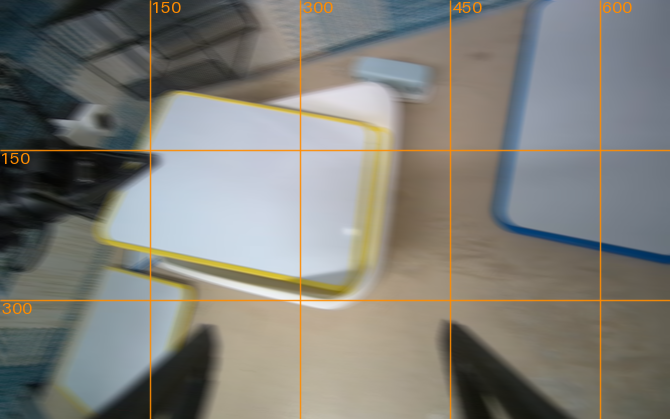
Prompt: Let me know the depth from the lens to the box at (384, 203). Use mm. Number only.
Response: 230

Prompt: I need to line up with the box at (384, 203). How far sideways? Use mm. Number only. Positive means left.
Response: -50

